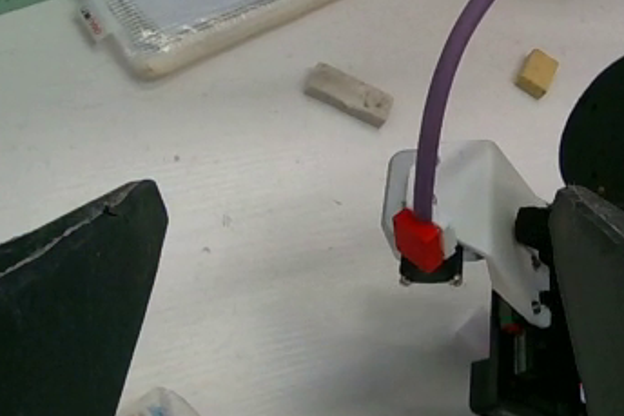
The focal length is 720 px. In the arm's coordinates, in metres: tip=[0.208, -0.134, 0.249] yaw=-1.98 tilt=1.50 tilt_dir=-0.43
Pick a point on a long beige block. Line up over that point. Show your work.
Long beige block: pixel (349, 93)
Spot straight below the gripper: (199, 403)
Error right in the picture ≈ 0.068 m
Error up in the picture ≈ 0.197 m
Picture right, in the arm's axes = (cos(yaw), sin(yaw)) = (cos(-1.98), sin(-1.98)) = (-0.398, -0.917)
Picture up, in the arm's axes = (-sin(yaw), cos(yaw)) = (0.917, -0.398)
Move = error right · picture right + error up · picture up = 0.068 · (-0.398, -0.917) + 0.197 · (0.917, -0.398) = (0.154, -0.141) m
Goal = tip + move = (0.208, -0.134) + (0.154, -0.141) = (0.362, -0.275) m
Distance to move = √(0.154² + (-0.141)²) = 0.209 m
Lined up before the move (within 0.02 m)? 0.209 ≥ 0.02, so no
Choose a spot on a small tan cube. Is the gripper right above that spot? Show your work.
Small tan cube: pixel (539, 71)
Spot straight below the gripper: (199, 403)
Error right in the picture ≈ 0.210 m
Error up in the picture ≈ 0.253 m
Picture right, in the arm's axes = (cos(yaw), sin(yaw)) = (cos(-1.98), sin(-1.98)) = (-0.398, -0.917)
Picture up, in the arm's axes = (-sin(yaw), cos(yaw)) = (0.917, -0.398)
Move = error right · picture right + error up · picture up = 0.210 · (-0.398, -0.917) + 0.253 · (0.917, -0.398) = (0.148, -0.293) m
Goal = tip + move = (0.208, -0.134) + (0.148, -0.293) = (0.356, -0.427) m
Distance to move = √(0.148² + (-0.293)²) = 0.328 m
Lined up (within 0.02 m)? 0.328 ≥ 0.02, so no
